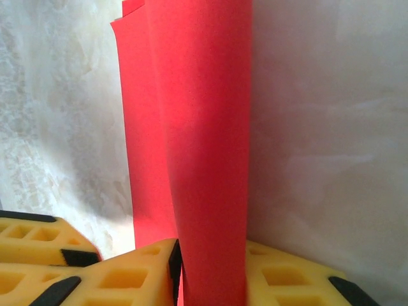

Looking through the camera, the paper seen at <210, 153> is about 6 centimetres away.
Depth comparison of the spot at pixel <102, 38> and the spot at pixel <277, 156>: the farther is the spot at pixel <102, 38>.
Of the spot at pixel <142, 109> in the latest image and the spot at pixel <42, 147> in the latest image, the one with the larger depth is the spot at pixel <42, 147> in the latest image.
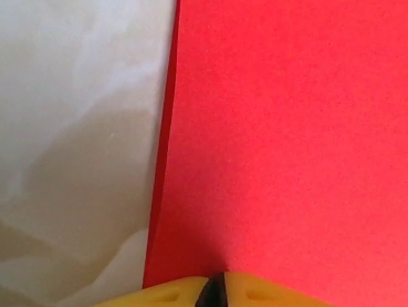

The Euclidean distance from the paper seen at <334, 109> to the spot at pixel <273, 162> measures 2 centimetres.
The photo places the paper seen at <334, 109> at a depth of 10 centimetres.
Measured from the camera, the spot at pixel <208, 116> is 8 centimetres away.
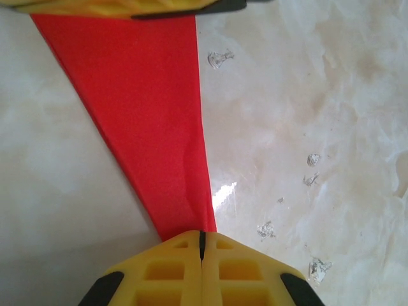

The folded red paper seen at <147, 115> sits 9 centimetres from the camera.
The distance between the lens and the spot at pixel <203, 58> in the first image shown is 5 centimetres.
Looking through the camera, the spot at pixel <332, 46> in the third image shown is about 15 centimetres away.
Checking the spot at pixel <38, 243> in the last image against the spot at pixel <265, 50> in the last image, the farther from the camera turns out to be the spot at pixel <265, 50> in the last image.
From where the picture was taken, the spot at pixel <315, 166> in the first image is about 7 centimetres away.
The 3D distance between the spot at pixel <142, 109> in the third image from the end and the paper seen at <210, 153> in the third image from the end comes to 7 centimetres.
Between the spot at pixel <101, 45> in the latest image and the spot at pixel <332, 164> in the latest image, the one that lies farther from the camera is the spot at pixel <332, 164> in the latest image.
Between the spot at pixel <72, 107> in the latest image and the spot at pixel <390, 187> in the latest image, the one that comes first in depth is the spot at pixel <72, 107> in the latest image.
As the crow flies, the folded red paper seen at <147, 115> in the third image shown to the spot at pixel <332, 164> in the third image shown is 11 centimetres.
